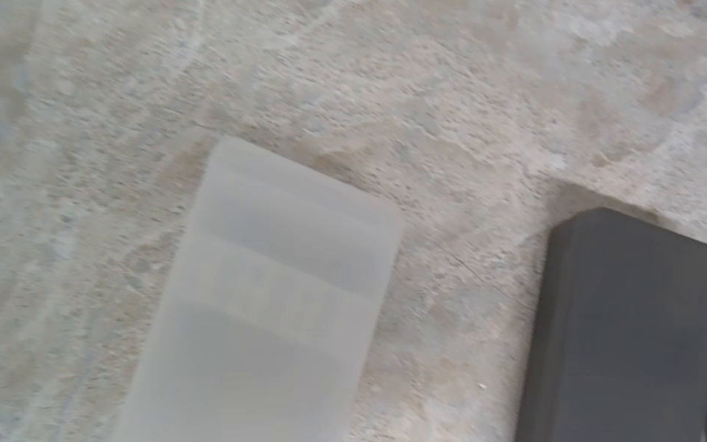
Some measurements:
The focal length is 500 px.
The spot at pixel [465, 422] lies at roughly 184 millimeters from the camera.
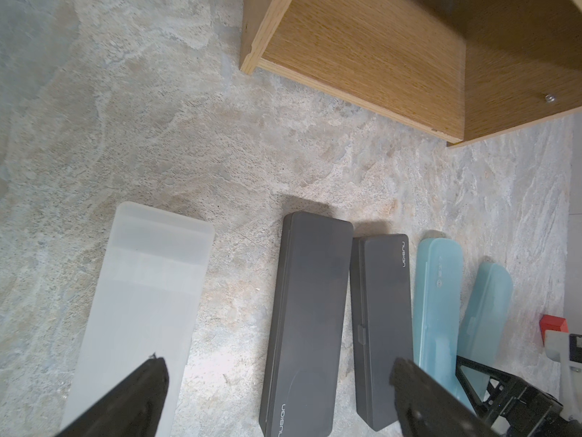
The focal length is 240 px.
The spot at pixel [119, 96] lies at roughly 178 millimeters from the camera.
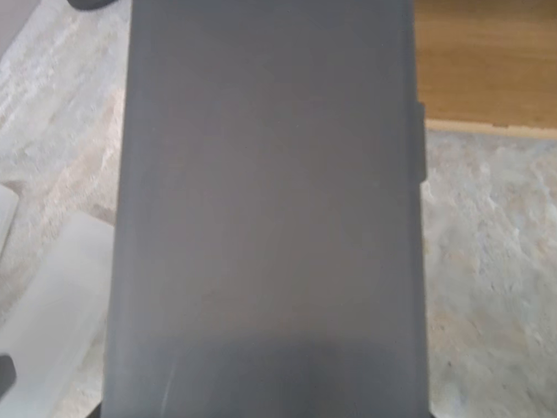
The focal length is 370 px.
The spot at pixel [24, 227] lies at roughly 379 millimeters from the camera.
